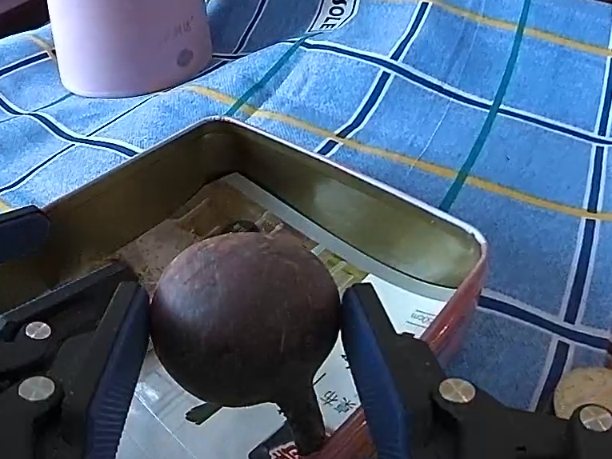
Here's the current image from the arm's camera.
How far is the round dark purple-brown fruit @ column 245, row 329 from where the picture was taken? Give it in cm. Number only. 10.4
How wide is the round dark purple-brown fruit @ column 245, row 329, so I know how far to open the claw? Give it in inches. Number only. 1.7
